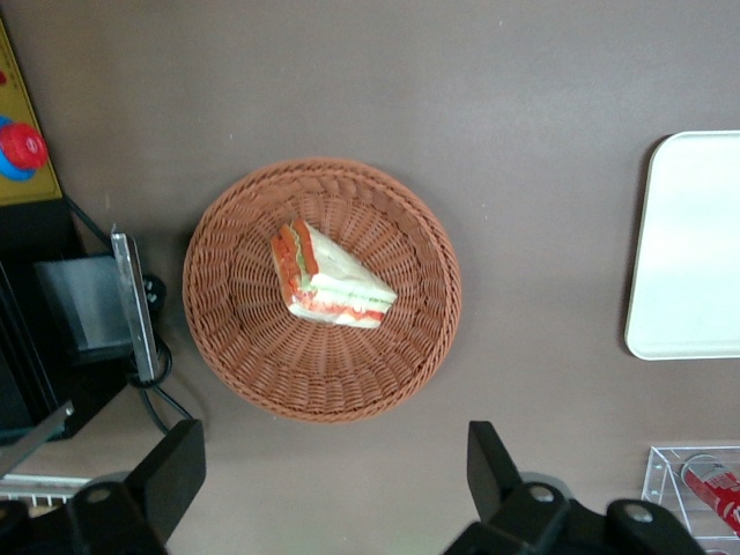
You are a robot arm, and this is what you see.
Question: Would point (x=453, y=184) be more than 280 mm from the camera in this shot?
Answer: yes

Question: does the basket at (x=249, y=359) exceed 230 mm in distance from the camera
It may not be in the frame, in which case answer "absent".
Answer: yes

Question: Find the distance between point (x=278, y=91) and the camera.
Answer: 465 mm from the camera.

